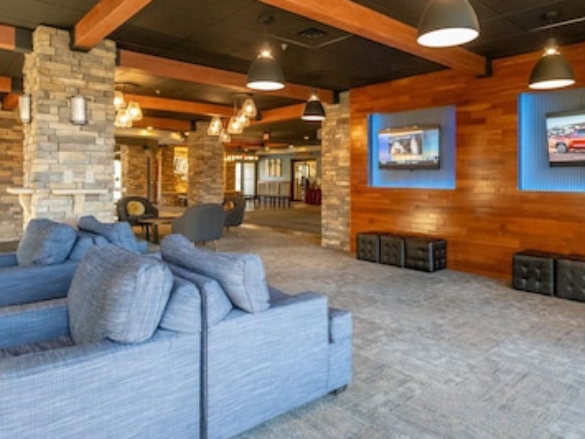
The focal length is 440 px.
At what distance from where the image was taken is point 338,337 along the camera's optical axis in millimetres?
2703

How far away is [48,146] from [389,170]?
16.5 ft

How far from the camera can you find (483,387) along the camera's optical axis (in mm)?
2930

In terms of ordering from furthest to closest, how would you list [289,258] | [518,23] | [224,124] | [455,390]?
[224,124]
[289,258]
[518,23]
[455,390]

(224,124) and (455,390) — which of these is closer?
(455,390)

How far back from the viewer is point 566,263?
4.90 meters

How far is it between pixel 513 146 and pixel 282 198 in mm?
15115

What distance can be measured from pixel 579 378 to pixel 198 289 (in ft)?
8.51

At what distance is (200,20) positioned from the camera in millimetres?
4397

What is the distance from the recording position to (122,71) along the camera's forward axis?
661cm

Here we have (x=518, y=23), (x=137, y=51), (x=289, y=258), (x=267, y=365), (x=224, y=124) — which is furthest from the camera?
(x=224, y=124)

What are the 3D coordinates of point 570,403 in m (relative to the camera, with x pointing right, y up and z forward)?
(1.65, -1.07, 2.74)

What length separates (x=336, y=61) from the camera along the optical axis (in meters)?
6.02

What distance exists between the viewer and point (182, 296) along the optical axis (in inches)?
82.8

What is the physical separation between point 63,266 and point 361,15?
3.28m

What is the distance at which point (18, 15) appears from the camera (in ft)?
14.0

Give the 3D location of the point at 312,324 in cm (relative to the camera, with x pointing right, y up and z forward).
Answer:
(11, -56, 254)

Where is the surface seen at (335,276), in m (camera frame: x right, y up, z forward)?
(0.58, -0.73, 6.06)

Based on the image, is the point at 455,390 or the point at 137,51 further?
the point at 137,51

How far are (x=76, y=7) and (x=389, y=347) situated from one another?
4.14 metres

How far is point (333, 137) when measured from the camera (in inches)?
329

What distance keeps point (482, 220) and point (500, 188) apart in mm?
501
